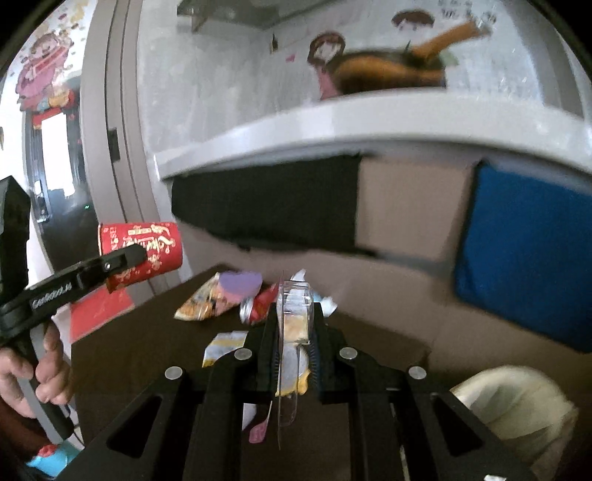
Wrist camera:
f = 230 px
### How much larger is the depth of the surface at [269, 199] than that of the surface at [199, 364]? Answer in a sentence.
In this image, the surface at [269, 199] is behind the surface at [199, 364] by roughly 0.074 meters.

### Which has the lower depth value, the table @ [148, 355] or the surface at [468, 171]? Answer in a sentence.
Of the table @ [148, 355] and the surface at [468, 171], the one in front from the camera's view is the surface at [468, 171].

